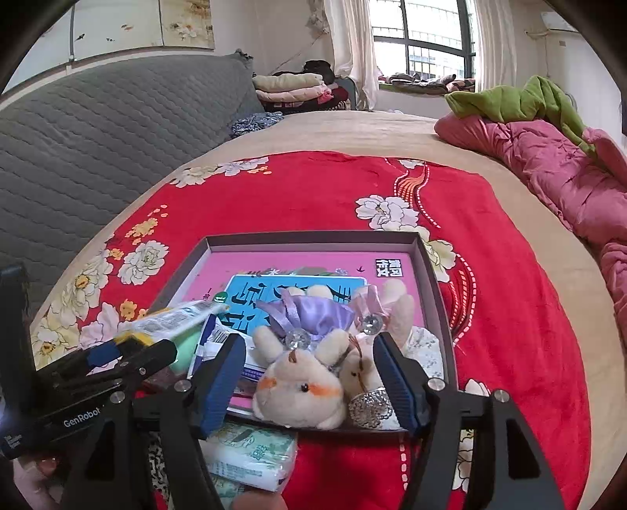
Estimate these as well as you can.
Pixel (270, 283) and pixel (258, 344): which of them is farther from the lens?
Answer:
Pixel (270, 283) lies farther out.
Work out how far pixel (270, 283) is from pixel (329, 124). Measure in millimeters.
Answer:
~1042 millimeters
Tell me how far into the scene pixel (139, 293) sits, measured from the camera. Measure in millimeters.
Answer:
Somewhere near 284 millimeters.
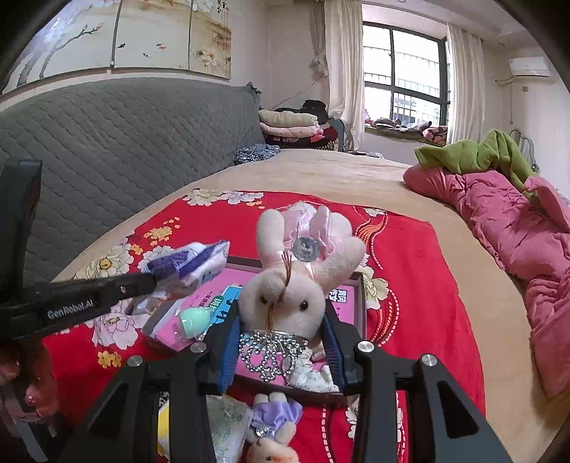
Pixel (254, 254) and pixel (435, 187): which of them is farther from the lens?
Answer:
Pixel (435, 187) lies farther out.
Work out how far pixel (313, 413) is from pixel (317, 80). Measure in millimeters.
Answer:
~2991 millimeters
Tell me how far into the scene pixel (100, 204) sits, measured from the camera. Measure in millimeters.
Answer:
Somewhere near 528 millimeters.
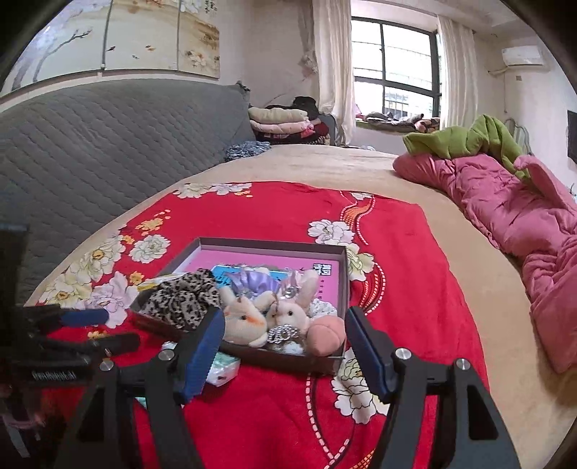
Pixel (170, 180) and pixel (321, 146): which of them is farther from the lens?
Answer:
Pixel (321, 146) lies farther out.
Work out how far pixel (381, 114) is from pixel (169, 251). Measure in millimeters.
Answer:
~3095 millimeters
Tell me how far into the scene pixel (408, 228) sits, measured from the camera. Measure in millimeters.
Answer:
Somewhere near 482 millimeters.
